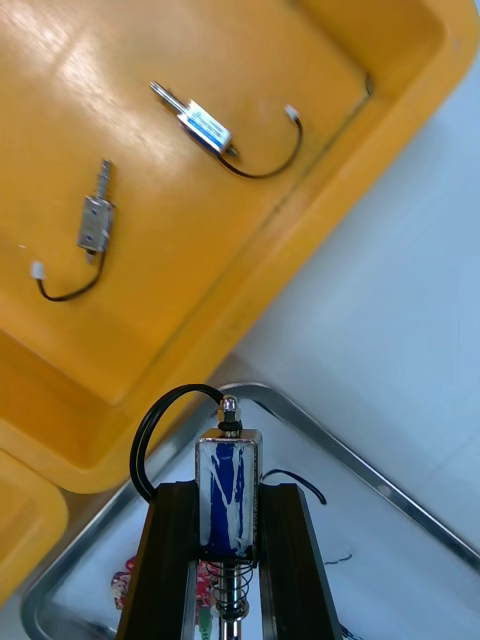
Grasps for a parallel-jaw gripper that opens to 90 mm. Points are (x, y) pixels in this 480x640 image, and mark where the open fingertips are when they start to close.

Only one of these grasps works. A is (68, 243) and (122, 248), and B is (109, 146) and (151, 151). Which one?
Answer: A

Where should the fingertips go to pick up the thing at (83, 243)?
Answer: [[68, 206], [130, 219]]

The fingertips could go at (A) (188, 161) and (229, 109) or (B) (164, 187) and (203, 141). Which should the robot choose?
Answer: A

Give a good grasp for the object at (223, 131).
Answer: [[184, 154], [223, 106]]

